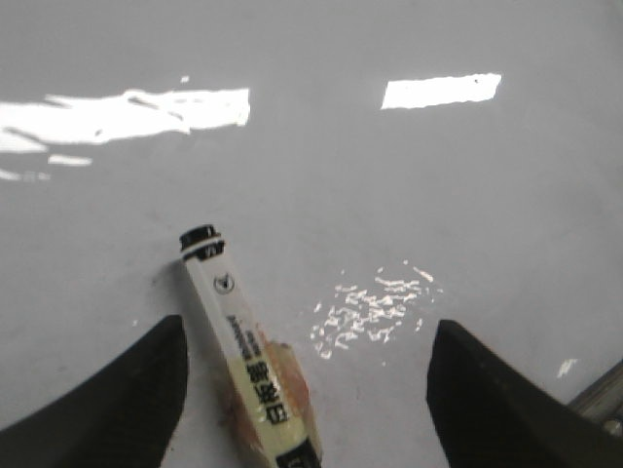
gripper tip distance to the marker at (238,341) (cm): 5.2
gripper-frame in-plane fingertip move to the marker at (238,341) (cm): 2.4 to the left, 2.5 down
